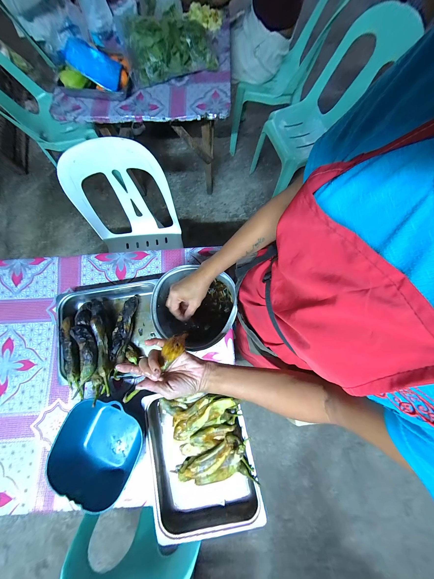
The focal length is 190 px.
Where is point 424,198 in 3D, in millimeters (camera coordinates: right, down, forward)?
(140, -61, 128)

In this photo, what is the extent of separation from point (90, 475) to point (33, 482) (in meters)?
0.18

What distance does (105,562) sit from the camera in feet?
3.35

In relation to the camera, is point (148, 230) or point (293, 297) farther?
point (148, 230)

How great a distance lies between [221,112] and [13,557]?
8.546 feet

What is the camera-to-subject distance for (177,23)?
31.82 inches

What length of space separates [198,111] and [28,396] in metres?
1.22

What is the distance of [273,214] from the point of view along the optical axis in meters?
0.35

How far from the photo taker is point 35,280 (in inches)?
25.00

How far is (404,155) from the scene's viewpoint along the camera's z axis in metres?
0.14

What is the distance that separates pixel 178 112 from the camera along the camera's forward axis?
2.676 ft

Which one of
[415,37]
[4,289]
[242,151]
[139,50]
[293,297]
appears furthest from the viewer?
[242,151]

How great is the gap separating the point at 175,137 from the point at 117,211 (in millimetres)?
801

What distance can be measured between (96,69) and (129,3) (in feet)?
1.61

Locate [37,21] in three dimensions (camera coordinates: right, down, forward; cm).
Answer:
(-99.0, -147.4, 104.9)

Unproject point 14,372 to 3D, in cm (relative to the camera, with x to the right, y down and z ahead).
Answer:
(-61.5, 25.3, 57.8)

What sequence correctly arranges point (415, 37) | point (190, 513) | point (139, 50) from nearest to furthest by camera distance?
point (190, 513) → point (139, 50) → point (415, 37)

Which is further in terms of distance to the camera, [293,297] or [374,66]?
[374,66]

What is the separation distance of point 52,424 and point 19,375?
0.600ft

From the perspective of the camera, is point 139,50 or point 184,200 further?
point 184,200

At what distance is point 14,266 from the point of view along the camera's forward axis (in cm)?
63.3

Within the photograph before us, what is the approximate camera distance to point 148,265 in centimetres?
62.8

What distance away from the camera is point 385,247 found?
145 mm
